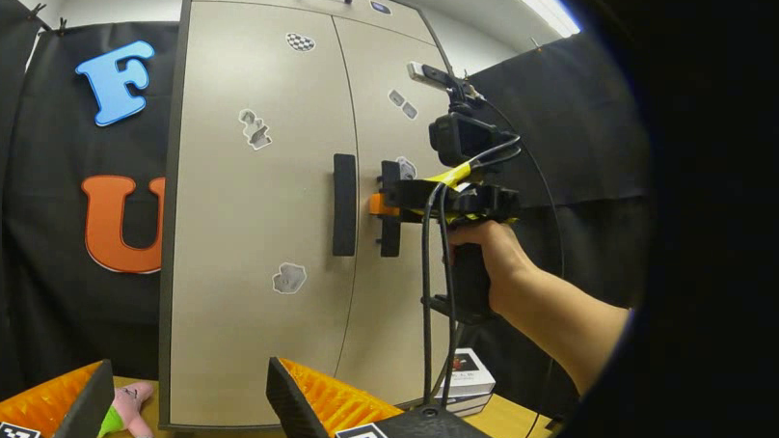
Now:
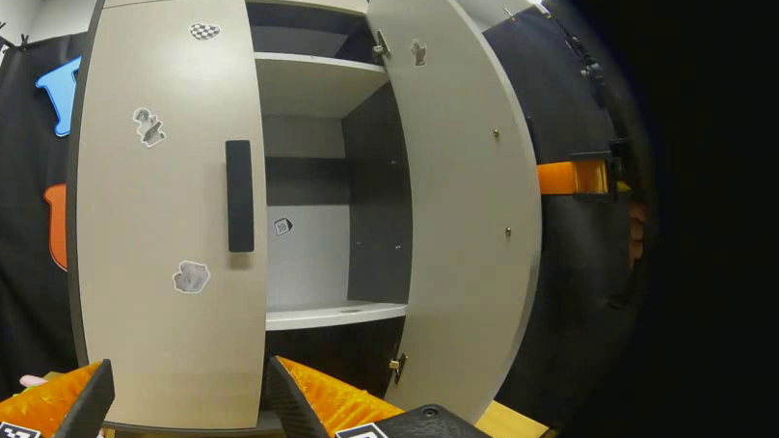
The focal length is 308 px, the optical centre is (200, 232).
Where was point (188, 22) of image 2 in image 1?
[284, 31]
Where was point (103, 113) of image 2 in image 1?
[206, 110]
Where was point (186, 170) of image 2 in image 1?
[291, 175]
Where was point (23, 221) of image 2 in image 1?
[56, 211]
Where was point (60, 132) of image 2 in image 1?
[101, 122]
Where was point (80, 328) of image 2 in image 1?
[167, 326]
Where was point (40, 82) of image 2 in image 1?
[81, 69]
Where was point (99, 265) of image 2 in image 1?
[198, 265]
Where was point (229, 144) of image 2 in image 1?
[337, 156]
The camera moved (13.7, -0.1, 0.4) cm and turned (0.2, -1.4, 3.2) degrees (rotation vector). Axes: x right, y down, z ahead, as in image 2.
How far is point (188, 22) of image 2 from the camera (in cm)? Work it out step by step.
Same point in image 1: (284, 31)
Lens distortion: too large to triangulate
Depth by eye ≈ 36.5 cm
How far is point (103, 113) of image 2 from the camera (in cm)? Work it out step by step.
Same point in image 1: (206, 110)
Lens distortion: too large to triangulate
Depth by eye ≈ 37.2 cm
